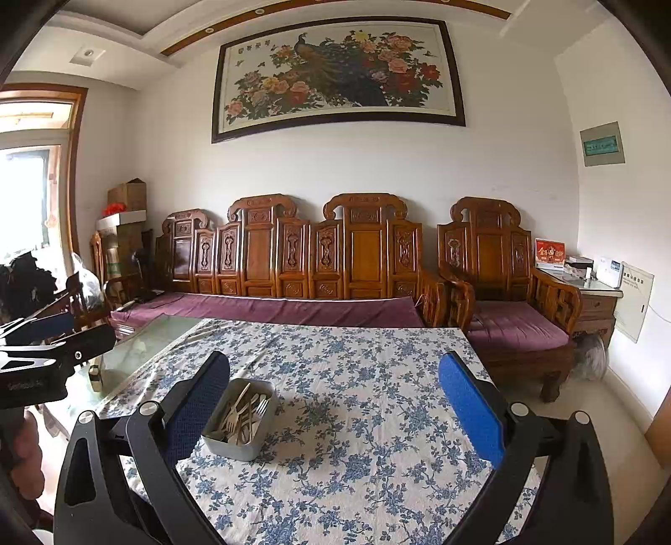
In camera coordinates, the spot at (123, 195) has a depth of 1.5 metres.
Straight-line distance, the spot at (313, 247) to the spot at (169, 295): 1.2 metres.
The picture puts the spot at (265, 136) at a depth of 1.5 metres.
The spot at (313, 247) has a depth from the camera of 1.6 metres.
